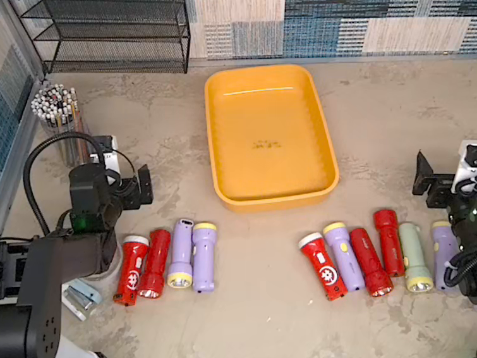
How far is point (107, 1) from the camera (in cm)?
111.9
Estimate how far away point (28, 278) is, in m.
0.477
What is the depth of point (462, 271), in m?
0.724
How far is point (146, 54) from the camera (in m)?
1.243
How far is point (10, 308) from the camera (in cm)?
46.8
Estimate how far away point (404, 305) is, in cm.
85.1
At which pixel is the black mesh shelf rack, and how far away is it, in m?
(92, 2), 1.117 m
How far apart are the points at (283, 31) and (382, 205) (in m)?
0.489
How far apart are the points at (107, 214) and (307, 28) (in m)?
0.676
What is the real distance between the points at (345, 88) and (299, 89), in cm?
13.1
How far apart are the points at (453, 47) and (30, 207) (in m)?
1.052
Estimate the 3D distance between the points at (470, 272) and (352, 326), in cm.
23.6
